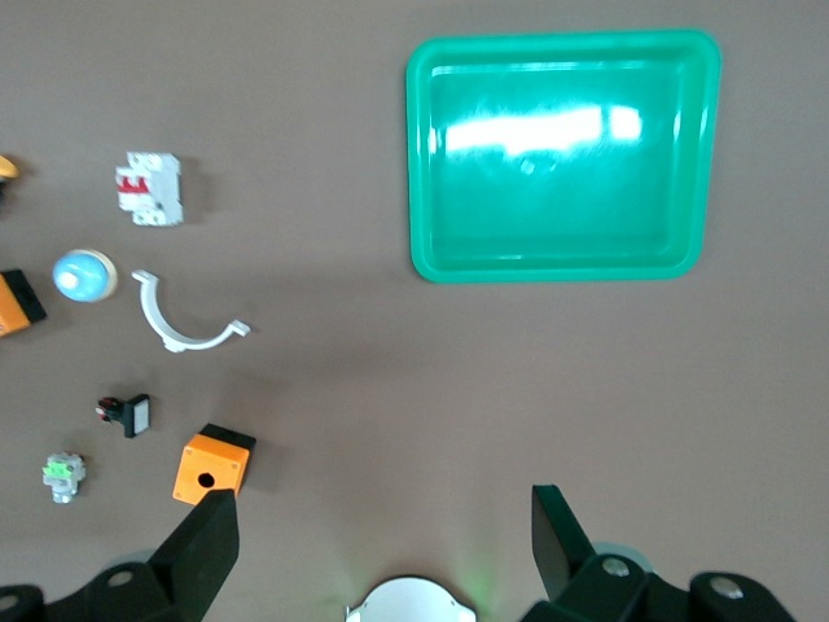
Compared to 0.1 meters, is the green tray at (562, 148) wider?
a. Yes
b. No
a.
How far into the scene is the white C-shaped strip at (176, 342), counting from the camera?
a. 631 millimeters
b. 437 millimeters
a.
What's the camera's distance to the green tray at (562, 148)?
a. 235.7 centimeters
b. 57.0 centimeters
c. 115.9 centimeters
b.
